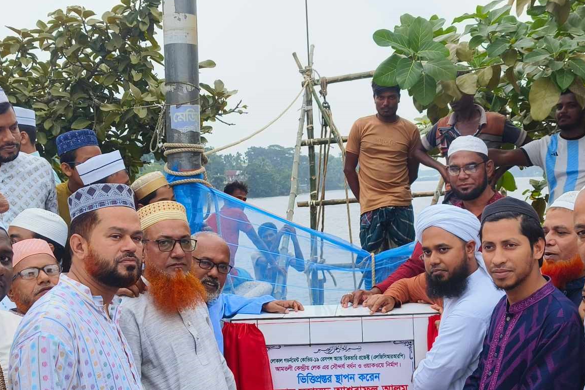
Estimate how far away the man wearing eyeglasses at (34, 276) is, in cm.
335.9
